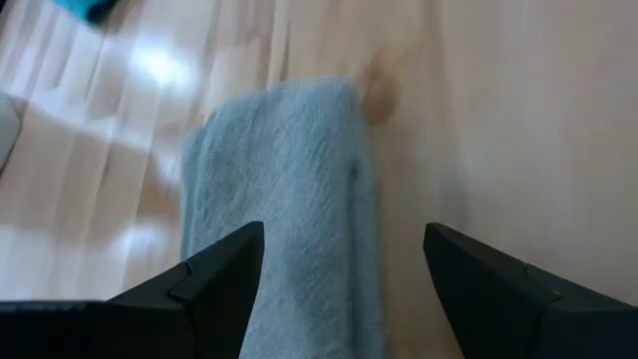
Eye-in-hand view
Find the depth of the point at (312, 47).

Somewhere near 7.3 inches.

How much is the distance from the point at (563, 39) to the point at (473, 298)?

4.7 inches or so.

Can you measure the point at (45, 121) to the point at (525, 15)?

About 14.1 inches.

